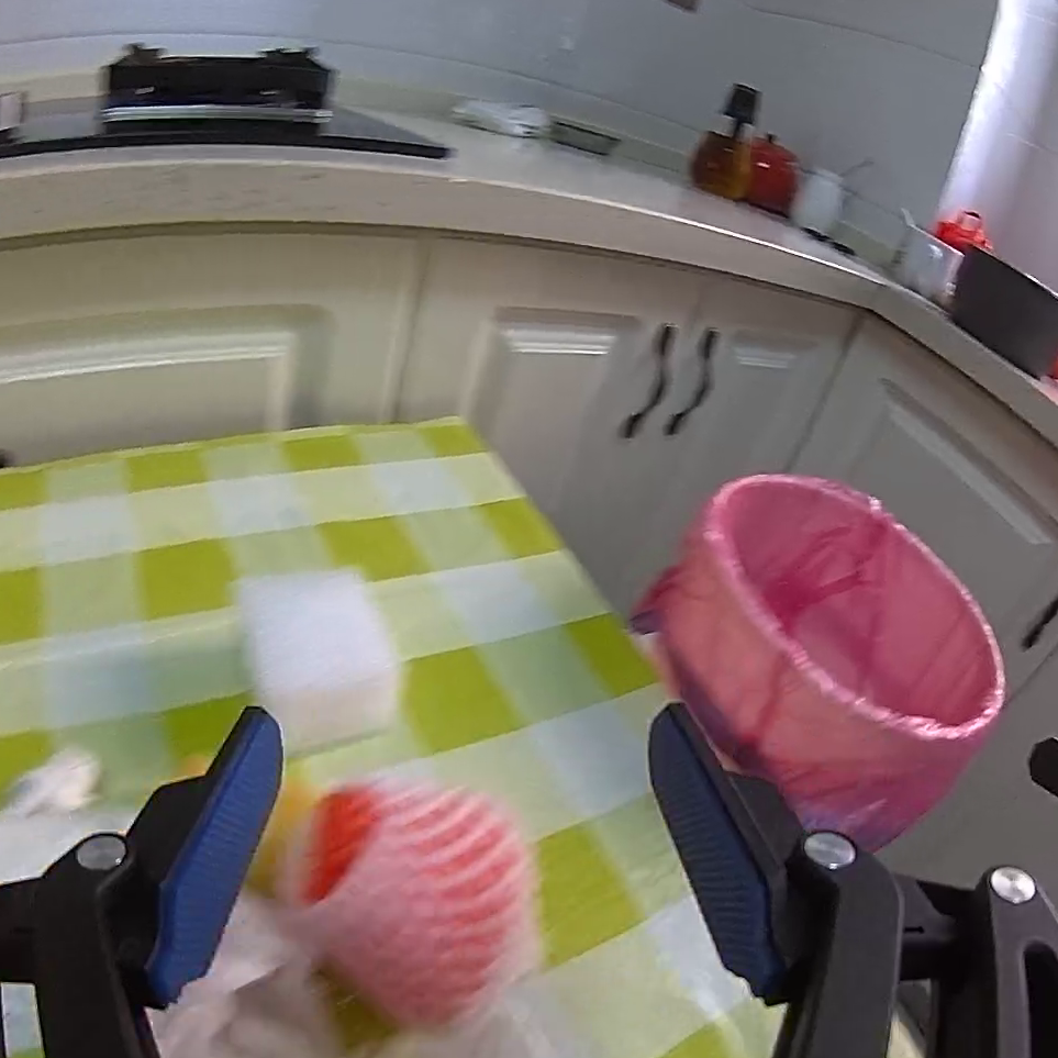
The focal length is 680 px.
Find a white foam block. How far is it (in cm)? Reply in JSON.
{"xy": [325, 671], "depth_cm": 26.9}
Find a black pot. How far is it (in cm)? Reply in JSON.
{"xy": [1003, 304], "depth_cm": 54.7}
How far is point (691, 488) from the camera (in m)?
0.804
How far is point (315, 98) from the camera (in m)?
0.501
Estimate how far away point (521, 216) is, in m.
0.433
